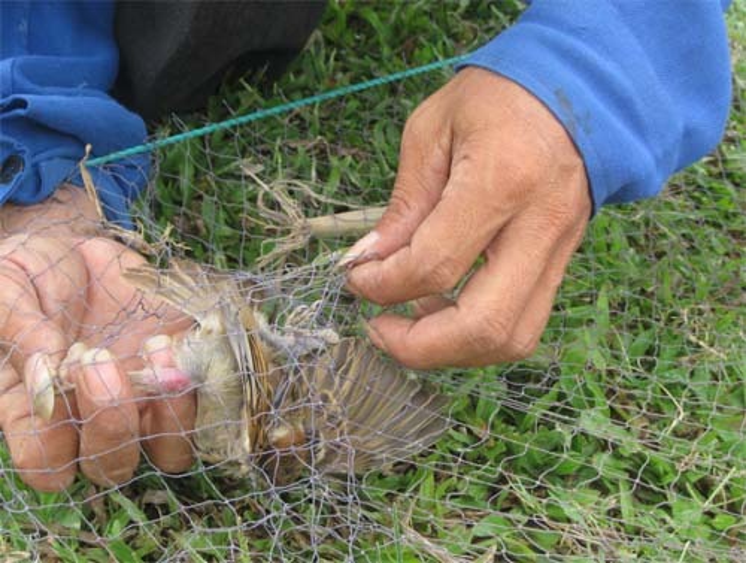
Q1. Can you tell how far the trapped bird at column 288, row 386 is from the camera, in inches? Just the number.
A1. 19

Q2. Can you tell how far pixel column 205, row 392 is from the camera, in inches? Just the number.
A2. 18

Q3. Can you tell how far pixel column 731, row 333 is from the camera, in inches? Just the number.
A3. 23

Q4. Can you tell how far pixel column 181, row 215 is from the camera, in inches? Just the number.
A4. 24

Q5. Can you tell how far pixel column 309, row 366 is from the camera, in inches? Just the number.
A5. 19

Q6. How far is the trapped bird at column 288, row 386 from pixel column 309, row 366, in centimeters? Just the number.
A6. 1

